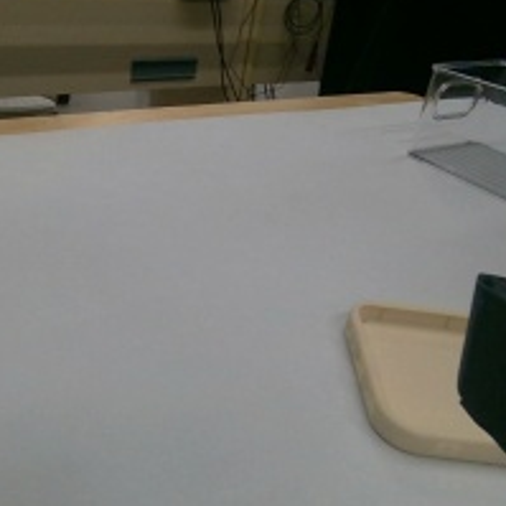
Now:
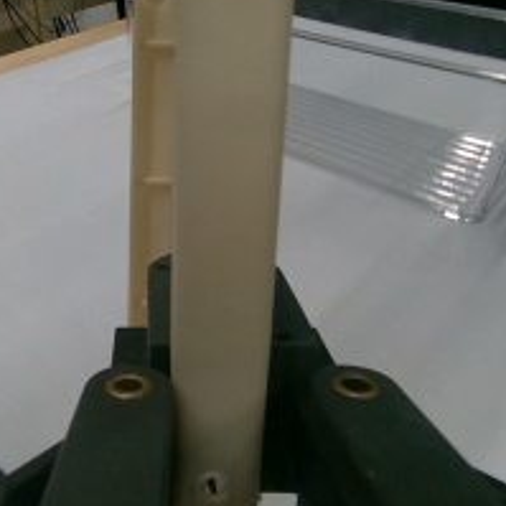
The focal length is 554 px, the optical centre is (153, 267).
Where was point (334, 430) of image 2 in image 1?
on the gripper
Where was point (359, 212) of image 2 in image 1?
out of view
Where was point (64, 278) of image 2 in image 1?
[383, 276]
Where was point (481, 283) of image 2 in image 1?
out of view
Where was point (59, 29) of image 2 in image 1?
[257, 95]
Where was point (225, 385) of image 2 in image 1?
out of view
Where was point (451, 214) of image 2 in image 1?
out of view
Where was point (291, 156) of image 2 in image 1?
out of view
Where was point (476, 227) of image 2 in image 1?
out of view
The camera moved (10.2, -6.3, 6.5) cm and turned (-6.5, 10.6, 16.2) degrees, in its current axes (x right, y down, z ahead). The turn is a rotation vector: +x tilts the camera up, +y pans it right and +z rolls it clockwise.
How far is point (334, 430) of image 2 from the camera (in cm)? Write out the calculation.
Match in image 1: it moves with the camera, so can't triangulate
Depth by eye ~ 6.5 cm
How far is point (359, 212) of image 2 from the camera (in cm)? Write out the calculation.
Match in image 1: out of view, so can't triangulate
Depth by eye ~ 28.7 cm
